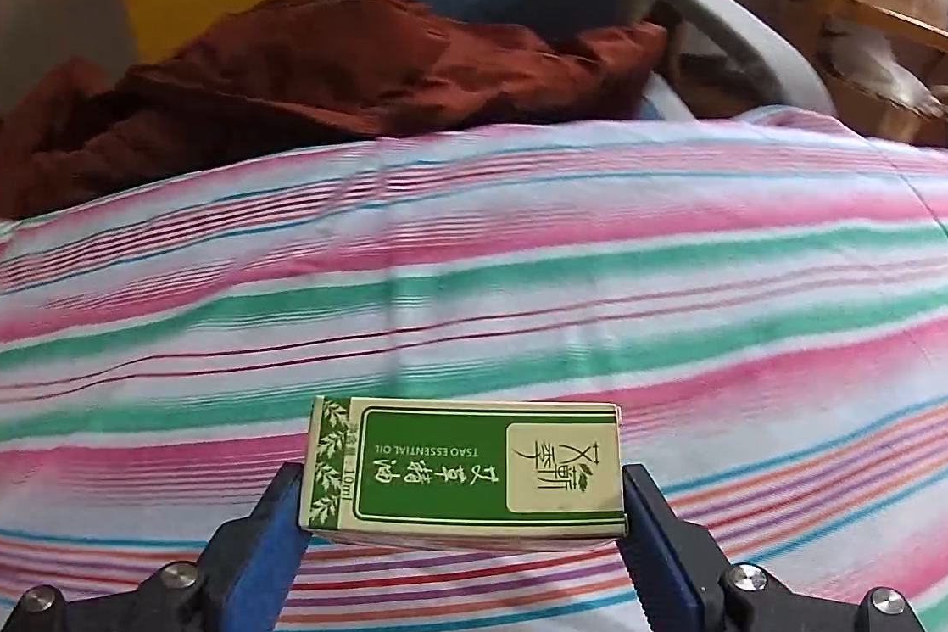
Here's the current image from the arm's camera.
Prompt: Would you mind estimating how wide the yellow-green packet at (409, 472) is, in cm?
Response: I'd put it at 3 centimeters.

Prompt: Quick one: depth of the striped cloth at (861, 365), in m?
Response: Somewhere near 0.17 meters.

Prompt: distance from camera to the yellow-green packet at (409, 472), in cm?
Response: 11 centimeters from the camera.

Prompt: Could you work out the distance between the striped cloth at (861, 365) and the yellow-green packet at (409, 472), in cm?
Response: approx 19 centimeters

